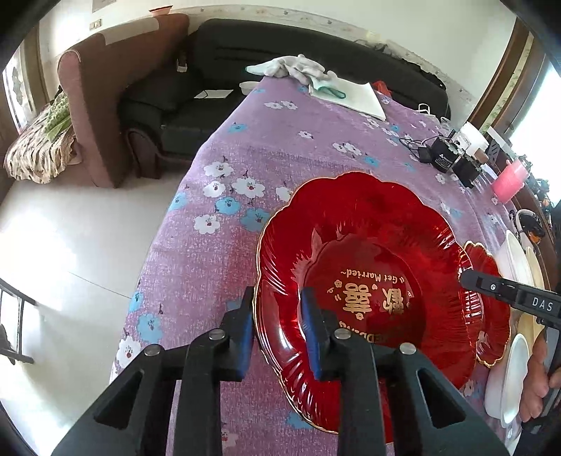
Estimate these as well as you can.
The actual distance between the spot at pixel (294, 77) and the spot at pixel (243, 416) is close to 53 centimetres.
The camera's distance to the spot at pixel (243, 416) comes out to 10 centimetres.
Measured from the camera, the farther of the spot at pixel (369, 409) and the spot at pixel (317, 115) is the spot at pixel (317, 115).
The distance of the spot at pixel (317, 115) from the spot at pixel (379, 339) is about 32 centimetres.
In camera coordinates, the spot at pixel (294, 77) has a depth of 37 centimetres.
